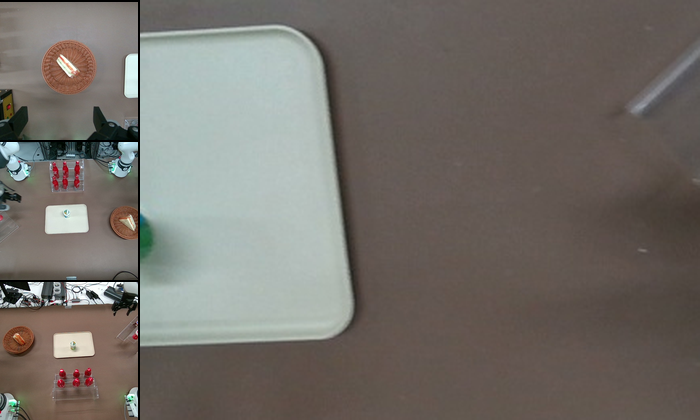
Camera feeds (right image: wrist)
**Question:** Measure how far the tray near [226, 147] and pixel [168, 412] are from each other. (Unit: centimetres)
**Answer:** About 26.9 cm.

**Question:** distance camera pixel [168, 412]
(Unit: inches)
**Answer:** About 24.4 in.

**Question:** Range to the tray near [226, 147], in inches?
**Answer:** About 21.5 in.

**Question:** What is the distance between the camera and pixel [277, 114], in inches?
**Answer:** About 21.0 in.

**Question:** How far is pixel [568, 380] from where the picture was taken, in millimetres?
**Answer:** About 553 mm.

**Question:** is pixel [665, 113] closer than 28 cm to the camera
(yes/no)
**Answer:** No.

